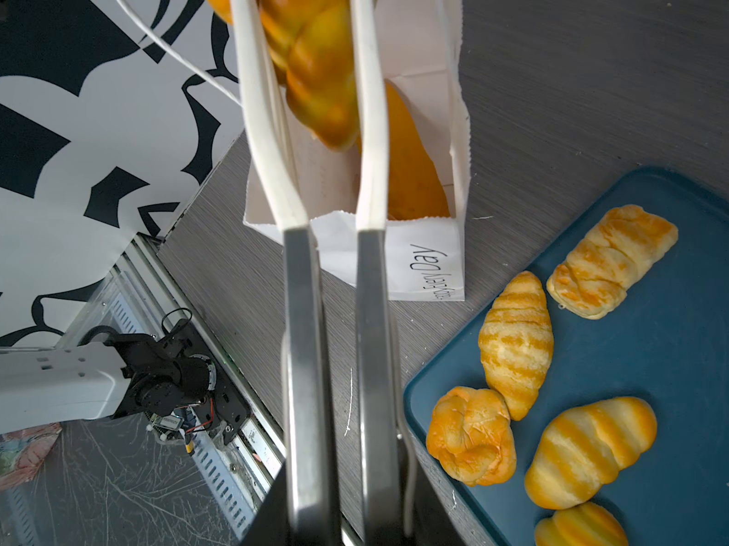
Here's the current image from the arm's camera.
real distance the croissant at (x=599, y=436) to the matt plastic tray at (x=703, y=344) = 13.1 cm.
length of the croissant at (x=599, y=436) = 13.2 cm.
